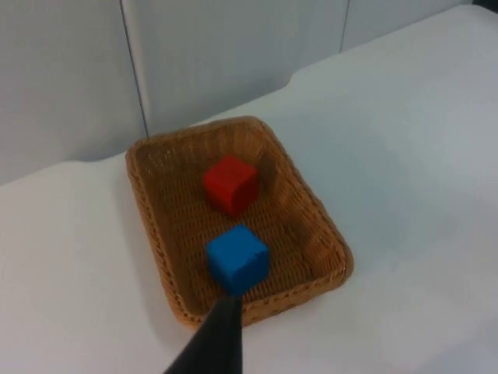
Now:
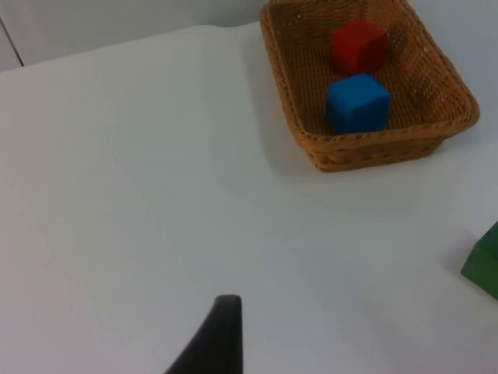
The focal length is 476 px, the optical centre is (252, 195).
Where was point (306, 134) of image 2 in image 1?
[189, 316]
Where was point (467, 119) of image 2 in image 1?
[343, 271]
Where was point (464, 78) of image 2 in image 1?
[335, 199]
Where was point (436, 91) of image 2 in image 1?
[311, 231]
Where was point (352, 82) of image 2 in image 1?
[230, 237]
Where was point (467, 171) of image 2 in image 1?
[351, 310]
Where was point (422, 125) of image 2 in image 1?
[303, 286]
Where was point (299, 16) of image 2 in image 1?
[168, 153]
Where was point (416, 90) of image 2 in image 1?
[293, 225]
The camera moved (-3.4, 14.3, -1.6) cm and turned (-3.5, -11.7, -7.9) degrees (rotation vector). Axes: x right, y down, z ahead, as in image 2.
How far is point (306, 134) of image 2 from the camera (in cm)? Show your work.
Same point in image 1: (189, 316)
Lens distortion: small
Without the rotation = (189, 316) rotated by (3.5, 11.7, 7.9) degrees = (273, 282)
Shift in y = 282 - 134 = 148 px
Pixels from centre = 282 - 195 = 87 px
Depth = (focal length · move down - pixels from centre · move ahead) / shift = (476 · 14.3 - 87 · (-1.6)) / 148 = (6806.8 - (-139.2)) / 148 = 6946 / 148 = 46.9 cm
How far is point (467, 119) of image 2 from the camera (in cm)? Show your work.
Same point in image 1: (343, 271)
Lens distortion: small
Without the rotation = (343, 271) rotated by (3.5, 11.7, 7.9) degrees = (438, 264)
Shift in y = 264 - 119 = 145 px
Pixels from centre = 264 - 195 = 69 px
Depth = (focal length · move down - pixels from centre · move ahead) / shift = (476 · 14.3 - 69 · (-1.6)) / 145 = (6806.8 - (-110.4)) / 145 = 6917.2 / 145 = 47.7 cm
